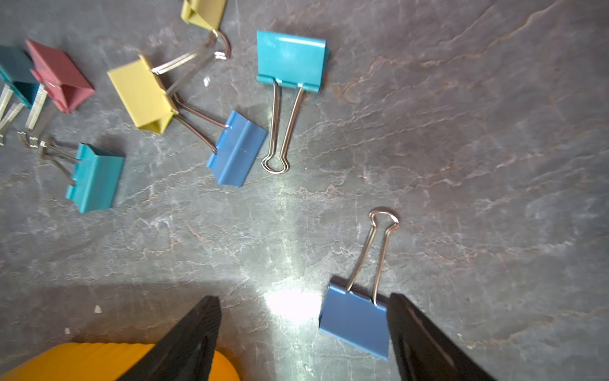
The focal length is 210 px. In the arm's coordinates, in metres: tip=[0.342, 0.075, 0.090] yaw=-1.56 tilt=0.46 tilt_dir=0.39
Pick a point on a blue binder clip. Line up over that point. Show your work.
Blue binder clip: at (352, 316)
Going straight down, the gripper lands at: (320, 250)
Gap right in the picture ≈ 0.026 m
Gap up in the picture ≈ -0.043 m
Picture right, in the arm's axes = (cos(yaw), sin(yaw)) = (cos(-1.56), sin(-1.56)) = (0.011, -1.000)
Picture up, in the arm's axes = (-sin(yaw), cos(yaw)) = (1.000, 0.011)
Move = gap right · picture right + gap up · picture up = 0.026 · (0.011, -1.000) + (-0.043) · (1.000, 0.011) = (-0.043, -0.026) m
Target = tip + move = (0.342, 0.075) + (-0.043, -0.026) = (0.299, 0.049) m
Length of the move = √((-0.043)² + (-0.026)²) = 0.050 m
Lined up before moving (within 0.02 m)? 0.050 ≥ 0.02, so no
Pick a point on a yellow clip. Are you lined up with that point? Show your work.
Yellow clip: at (201, 12)
Going straight down, the gripper lands at: (320, 250)
Gap right in the picture ≈ -0.090 m
Gap up in the picture ≈ 0.175 m
Picture right, in the arm's axes = (cos(yaw), sin(yaw)) = (cos(-1.56), sin(-1.56)) = (0.011, -1.000)
Picture up, in the arm's axes = (-sin(yaw), cos(yaw)) = (1.000, 0.011)
Move = gap right · picture right + gap up · picture up = -0.090 · (0.011, -1.000) + 0.175 · (1.000, 0.011) = (0.174, 0.092) m
Target = tip + move = (0.342, 0.075) + (0.174, 0.092) = (0.516, 0.167) m
Length of the move = √(0.174² + 0.092²) = 0.197 m
Lined up (within 0.02 m)? 0.197 ≥ 0.02, so no
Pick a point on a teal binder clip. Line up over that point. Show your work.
Teal binder clip: at (94, 179)
Going straight down, the gripper lands at: (320, 250)
Gap right in the picture ≈ -0.197 m
Gap up in the picture ≈ 0.054 m
Picture right, in the arm's axes = (cos(yaw), sin(yaw)) = (cos(-1.56), sin(-1.56)) = (0.011, -1.000)
Picture up, in the arm's axes = (-sin(yaw), cos(yaw)) = (1.000, 0.011)
Move = gap right · picture right + gap up · picture up = -0.197 · (0.011, -1.000) + 0.054 · (1.000, 0.011) = (0.052, 0.198) m
Target = tip + move = (0.342, 0.075) + (0.052, 0.198) = (0.394, 0.273) m
Length of the move = √(0.052² + 0.198²) = 0.205 m
Lined up before moving (within 0.02 m)? 0.205 ≥ 0.02, so no
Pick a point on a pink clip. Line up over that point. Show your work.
Pink clip: at (55, 73)
Going straight down, the gripper lands at: (320, 250)
Gap right in the picture ≈ -0.230 m
Gap up in the picture ≈ 0.140 m
Picture right, in the arm's axes = (cos(yaw), sin(yaw)) = (cos(-1.56), sin(-1.56)) = (0.011, -1.000)
Picture up, in the arm's axes = (-sin(yaw), cos(yaw)) = (1.000, 0.011)
Move = gap right · picture right + gap up · picture up = -0.230 · (0.011, -1.000) + 0.140 · (1.000, 0.011) = (0.137, 0.232) m
Target = tip + move = (0.342, 0.075) + (0.137, 0.232) = (0.479, 0.307) m
Length of the move = √(0.137² + 0.232²) = 0.269 m
Lined up before moving (within 0.02 m)? 0.269 ≥ 0.02, so no
